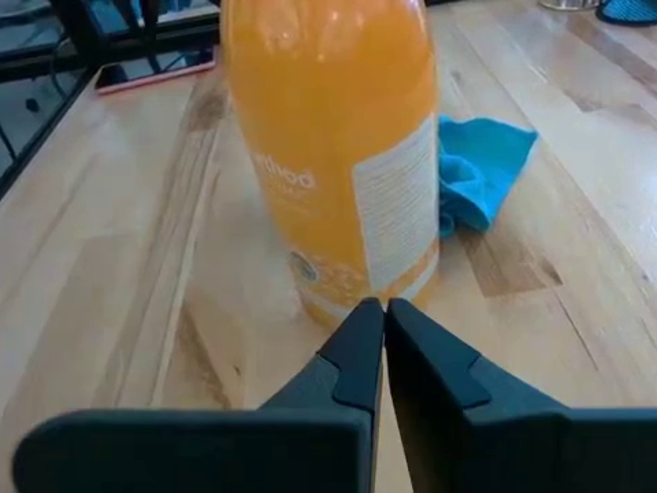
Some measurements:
Suppose the planner flips the frame vertically. Which side, right or left, holds the cloth at (485, 148)?
right
Is the left half of the image free of the part of the cloth at (485, 148)?
yes
